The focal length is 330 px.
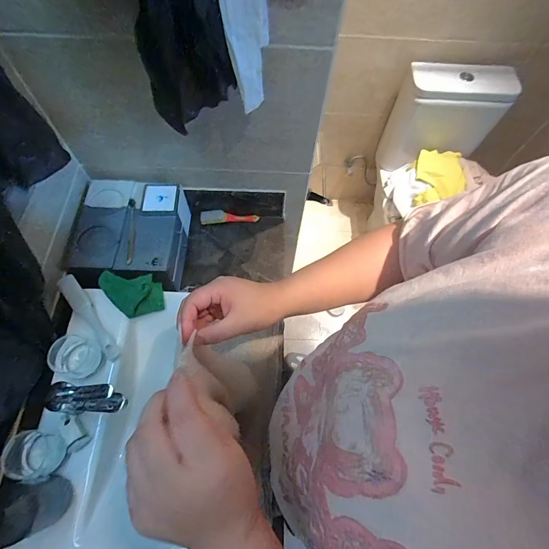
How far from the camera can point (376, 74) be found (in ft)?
4.06

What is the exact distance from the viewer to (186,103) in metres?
0.55

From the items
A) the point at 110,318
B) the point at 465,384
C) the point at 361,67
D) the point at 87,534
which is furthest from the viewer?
the point at 361,67

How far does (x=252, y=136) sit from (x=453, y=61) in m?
0.92

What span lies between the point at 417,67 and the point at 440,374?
1239mm

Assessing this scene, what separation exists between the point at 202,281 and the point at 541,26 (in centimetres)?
133.5

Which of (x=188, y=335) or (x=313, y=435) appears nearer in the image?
(x=313, y=435)

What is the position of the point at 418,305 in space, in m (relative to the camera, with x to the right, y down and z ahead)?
(0.115, 0.024, 0.261)

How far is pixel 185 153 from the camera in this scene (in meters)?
0.78

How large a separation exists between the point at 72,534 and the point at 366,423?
1.884ft

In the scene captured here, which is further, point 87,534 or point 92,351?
point 92,351

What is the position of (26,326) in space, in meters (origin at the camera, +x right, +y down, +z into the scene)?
(-0.430, 0.091, 0.569)

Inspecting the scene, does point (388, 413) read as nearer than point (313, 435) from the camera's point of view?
Yes

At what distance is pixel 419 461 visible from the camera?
211 mm

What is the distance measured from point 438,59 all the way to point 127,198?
1162 mm

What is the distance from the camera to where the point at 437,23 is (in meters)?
1.06

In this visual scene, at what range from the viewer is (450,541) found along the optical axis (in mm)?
182

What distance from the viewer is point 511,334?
0.20m

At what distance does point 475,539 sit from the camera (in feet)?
0.58

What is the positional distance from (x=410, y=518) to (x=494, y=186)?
0.879ft

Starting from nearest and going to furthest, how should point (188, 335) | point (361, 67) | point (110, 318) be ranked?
point (188, 335) → point (110, 318) → point (361, 67)

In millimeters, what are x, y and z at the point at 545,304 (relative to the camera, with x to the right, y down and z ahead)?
(167, 19, 203)

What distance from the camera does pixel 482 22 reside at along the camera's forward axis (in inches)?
41.35
